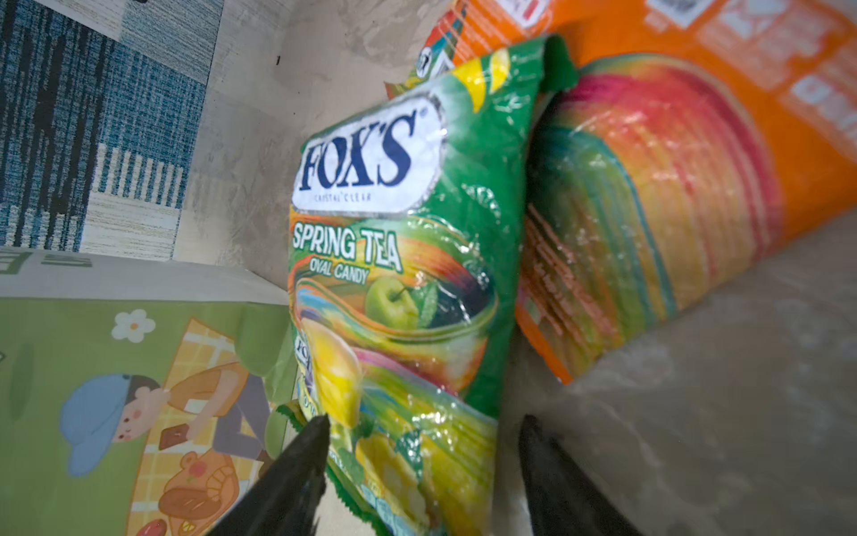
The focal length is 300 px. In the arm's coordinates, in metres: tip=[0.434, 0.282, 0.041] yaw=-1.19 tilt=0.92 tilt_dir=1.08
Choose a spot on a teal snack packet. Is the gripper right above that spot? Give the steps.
Teal snack packet: at (406, 224)
Spot straight below the gripper: (425, 437)
Error right in the picture ≈ 0.007 m (as if seen from straight overhead; perspective puts the point's pixel left of the landing spot)
Error up in the picture ≈ 0.058 m
Picture right, in the arm's axes = (cos(yaw), sin(yaw)) = (cos(-1.19), sin(-1.19)) = (0.372, -0.928)
Picture up, in the arm's axes = (-sin(yaw), cos(yaw)) = (0.928, 0.372)
Move = error right × picture right + error up × picture up = 0.007 × (0.372, -0.928) + 0.058 × (0.928, 0.372) = (0.056, 0.015) m
Goal = tip + move = (0.434, 0.282) + (0.056, 0.015) = (0.490, 0.297) m
Length of the move = √(0.056² + 0.015²) = 0.058 m
Lined up (within 0.02 m)? 0.058 ≥ 0.02, so no
